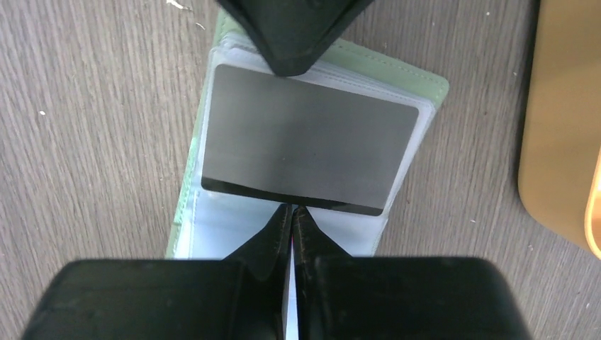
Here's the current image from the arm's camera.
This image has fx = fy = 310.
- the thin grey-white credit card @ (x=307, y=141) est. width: 0.053 meters
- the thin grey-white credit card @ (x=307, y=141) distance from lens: 0.131 meters
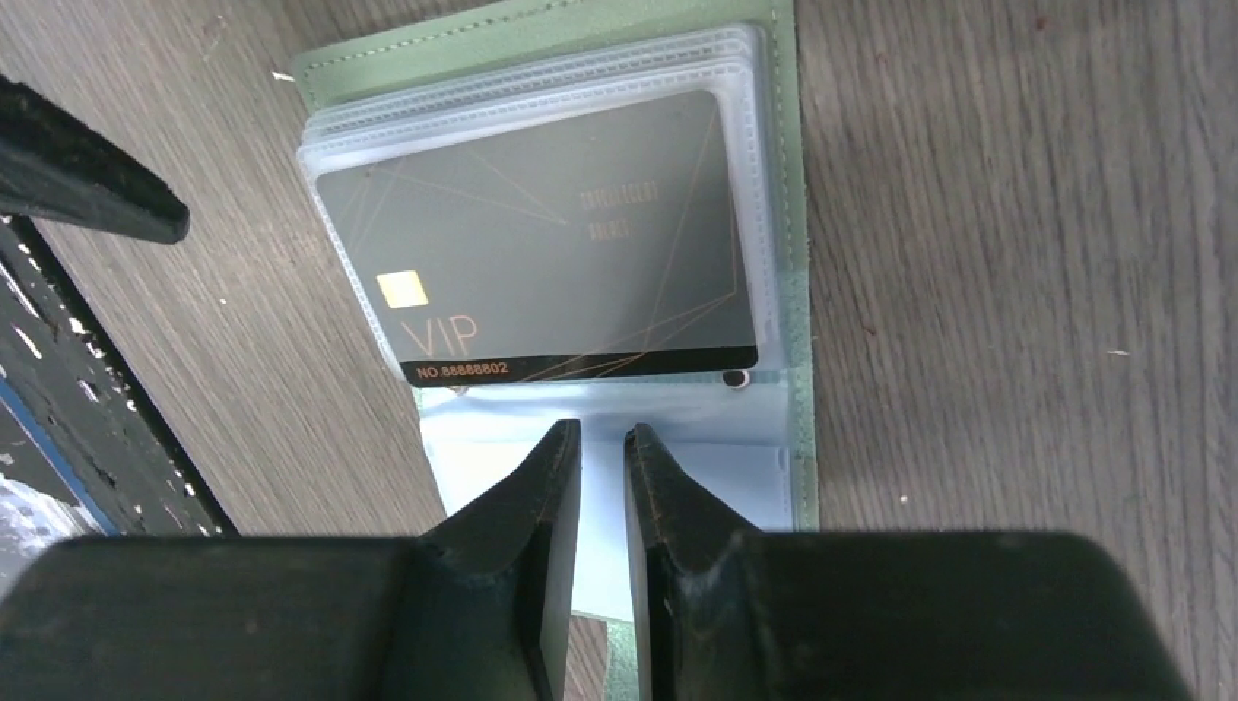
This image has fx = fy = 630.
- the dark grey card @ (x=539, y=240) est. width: 0.051 meters
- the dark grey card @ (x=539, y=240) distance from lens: 0.124 meters
